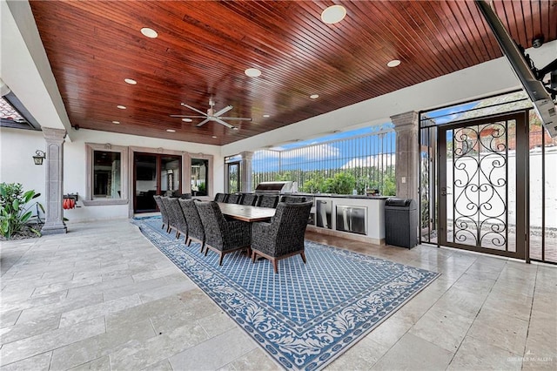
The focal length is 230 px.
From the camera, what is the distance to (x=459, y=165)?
3.89m

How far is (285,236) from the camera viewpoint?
9.75 ft

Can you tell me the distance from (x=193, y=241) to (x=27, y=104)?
3.52 metres

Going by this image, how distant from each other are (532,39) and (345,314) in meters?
3.85

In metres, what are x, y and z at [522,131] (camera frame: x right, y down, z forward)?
(3.43, -0.77, 3.26)

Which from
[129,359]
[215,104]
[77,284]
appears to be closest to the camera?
[129,359]

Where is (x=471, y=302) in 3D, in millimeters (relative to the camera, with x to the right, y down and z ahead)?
(1818, 1104, 2188)

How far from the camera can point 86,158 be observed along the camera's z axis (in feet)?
23.2

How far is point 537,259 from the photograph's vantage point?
3.21 meters

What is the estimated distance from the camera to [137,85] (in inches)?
157

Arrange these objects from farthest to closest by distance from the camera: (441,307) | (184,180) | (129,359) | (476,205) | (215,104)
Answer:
(184,180), (215,104), (476,205), (441,307), (129,359)

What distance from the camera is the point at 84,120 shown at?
6.19 metres

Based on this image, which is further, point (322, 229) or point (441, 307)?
point (322, 229)

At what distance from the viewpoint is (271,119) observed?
613 cm

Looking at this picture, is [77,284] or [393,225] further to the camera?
[393,225]

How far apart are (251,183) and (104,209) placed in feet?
15.9

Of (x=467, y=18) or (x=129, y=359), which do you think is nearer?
(x=129, y=359)

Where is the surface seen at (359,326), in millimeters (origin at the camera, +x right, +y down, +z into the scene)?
(635, 1109, 1829)

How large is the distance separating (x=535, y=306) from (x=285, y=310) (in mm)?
2291

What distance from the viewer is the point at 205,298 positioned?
2299mm

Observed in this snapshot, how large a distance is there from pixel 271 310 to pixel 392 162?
461 cm

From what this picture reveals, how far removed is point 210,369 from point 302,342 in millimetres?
630

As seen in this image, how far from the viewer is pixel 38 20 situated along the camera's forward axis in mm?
2350
